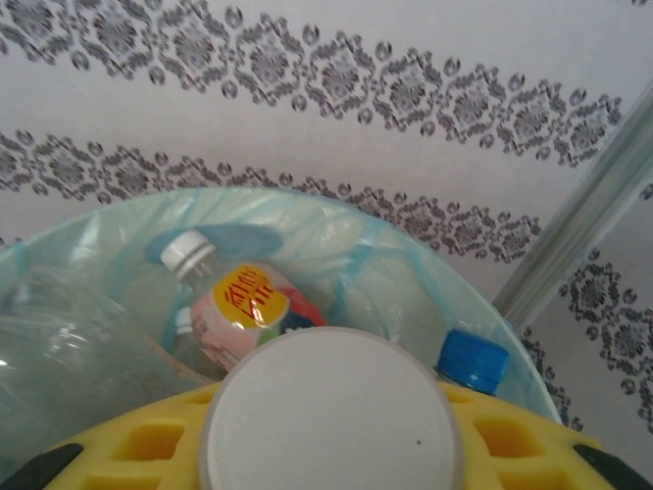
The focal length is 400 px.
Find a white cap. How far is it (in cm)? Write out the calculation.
Position in the image: (182, 254)
Edges: (167, 267), (203, 237)
Apparent span = √((203 - 167)² + (267 - 237)²) = 47 px
Physical span ≈ 2.7 cm
Depth = focal length × physical span / apparent span = 400 × 2.7 / 47 = 23.0 cm
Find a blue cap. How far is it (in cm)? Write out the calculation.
Position in the image: (472, 361)
Edges: (442, 349), (503, 373)
Apparent span = √((503 - 442)² + (373 - 349)²) = 66 px
Physical span ≈ 3.0 cm
Depth = focal length × physical span / apparent span = 400 × 3.0 / 66 = 18.2 cm
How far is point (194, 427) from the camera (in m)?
0.069
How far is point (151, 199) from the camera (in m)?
0.226
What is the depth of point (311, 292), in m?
0.279
